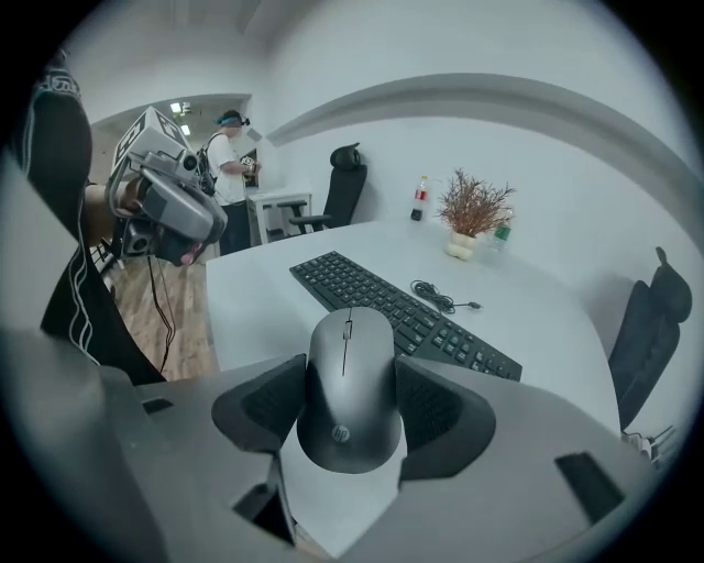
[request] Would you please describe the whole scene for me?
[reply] A gripper is holding a computer mouse above a white table, where there are a black keyboard, a coiled cable, bottles and a potted plant with reddish-brown stems. Black office chairs stand nearby, and a person in a white shirt is standing in the background. At the left, someone's hand is holding another grey device.
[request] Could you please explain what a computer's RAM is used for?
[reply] RAM temporarily holds the data and programs a computer is actively using so it can reach them quickly.
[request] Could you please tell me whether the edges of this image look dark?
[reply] Yes, the corners are black because the wide-angle lens gives a rounded view.
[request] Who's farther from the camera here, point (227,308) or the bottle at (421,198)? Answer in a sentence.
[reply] As for point (227,308) and the bottle at (421,198), the farther away is the bottle at (421,198).
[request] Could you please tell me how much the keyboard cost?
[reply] I can't tell what the keyboard cost from a photo.
